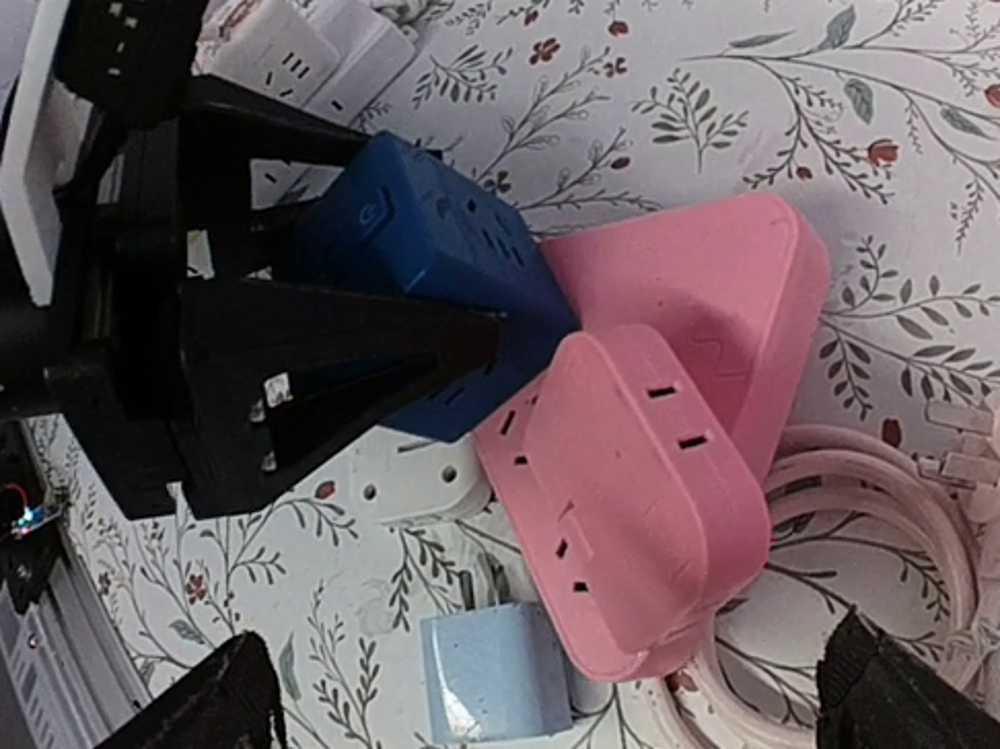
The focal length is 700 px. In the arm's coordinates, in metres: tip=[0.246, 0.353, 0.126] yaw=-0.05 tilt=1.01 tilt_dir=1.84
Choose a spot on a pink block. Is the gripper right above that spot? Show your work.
Pink block: pixel (651, 494)
Where the gripper would land: (703, 661)
Error right in the image ≈ 0.007 m (as if seen from straight overhead; perspective puts the point's pixel left of the landing spot)
Error up in the image ≈ 0.033 m
Image right, in the arm's axes = (cos(yaw), sin(yaw)) = (cos(-0.05), sin(-0.05)) = (0.999, -0.050)
Image up, in the arm's axes = (-sin(yaw), cos(yaw)) = (0.050, 0.999)
Move = error right × image right + error up × image up = 0.007 × (0.999, -0.050) + 0.033 × (0.050, 0.999) = (0.009, 0.033) m
New position = tip + move = (0.246, 0.353) + (0.009, 0.033) = (0.255, 0.386) m
Length of the move = √(0.009² + 0.033²) = 0.034 m
Lined up (within 0.02 m)? 0.034 ≥ 0.02, so no
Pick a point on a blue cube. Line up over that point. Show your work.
Blue cube: pixel (424, 268)
Where the gripper would land: (703, 661)
Error right in the image ≈ -0.035 m
Error up in the image ≈ 0.087 m
Image right, in the arm's axes = (cos(yaw), sin(yaw)) = (cos(-0.05), sin(-0.05)) = (0.999, -0.050)
Image up, in the arm's axes = (-sin(yaw), cos(yaw)) = (0.050, 0.999)
Move = error right × image right + error up × image up = -0.035 × (0.999, -0.050) + 0.087 × (0.050, 0.999) = (-0.031, 0.089) m
New position = tip + move = (0.246, 0.353) + (-0.031, 0.089) = (0.215, 0.442) m
Length of the move = √((-0.031)² + 0.089²) = 0.094 m
Lined up before moving (within 0.02 m)? 0.094 ≥ 0.02, so no
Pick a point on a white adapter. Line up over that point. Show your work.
White adapter: pixel (396, 482)
Where the gripper would land: (703, 661)
Error right in the image ≈ -0.119 m
Error up in the image ≈ 0.070 m
Image right, in the arm's axes = (cos(yaw), sin(yaw)) = (cos(-0.05), sin(-0.05)) = (0.999, -0.050)
Image up, in the arm's axes = (-sin(yaw), cos(yaw)) = (0.050, 0.999)
Move = error right × image right + error up × image up = -0.119 × (0.999, -0.050) + 0.070 × (0.050, 0.999) = (-0.115, 0.076) m
New position = tip + move = (0.246, 0.353) + (-0.115, 0.076) = (0.131, 0.429) m
Length of the move = √((-0.115)² + 0.076²) = 0.138 m
Lined up before moving (within 0.02 m)? 0.138 ≥ 0.02, so no
